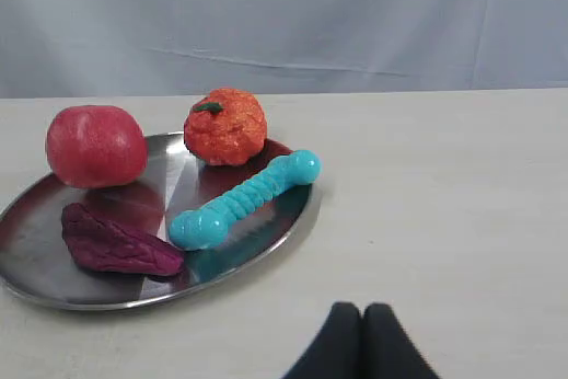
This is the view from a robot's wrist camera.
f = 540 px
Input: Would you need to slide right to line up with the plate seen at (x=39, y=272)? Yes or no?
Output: no
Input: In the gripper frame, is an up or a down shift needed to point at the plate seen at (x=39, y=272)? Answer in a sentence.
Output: In the tool frame, pointing straight at the plate seen at (x=39, y=272) requires the gripper to move down.
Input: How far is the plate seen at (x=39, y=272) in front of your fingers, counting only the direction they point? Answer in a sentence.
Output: The axial distance from the jaws to the plate seen at (x=39, y=272) is 0.267 metres.
